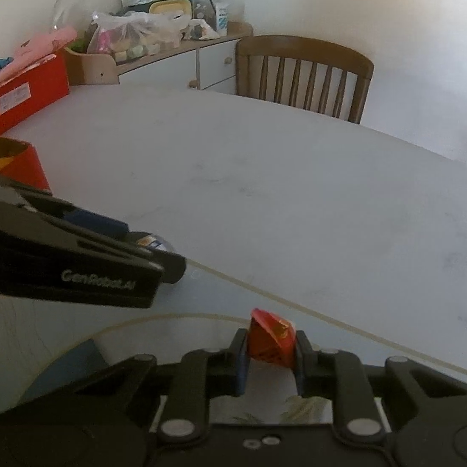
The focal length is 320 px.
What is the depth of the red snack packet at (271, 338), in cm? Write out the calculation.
True size ≈ 1.9 cm
Edge pixels: (266, 361), (278, 316)
Size in the image = √((278 - 266)² + (361 - 316)²) = 47 px
Depth = focal length × true size / size in the image = 320 × 1.9 / 47 = 12.9 cm
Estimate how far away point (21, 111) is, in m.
0.417
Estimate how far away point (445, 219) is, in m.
0.264
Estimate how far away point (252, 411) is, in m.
0.150
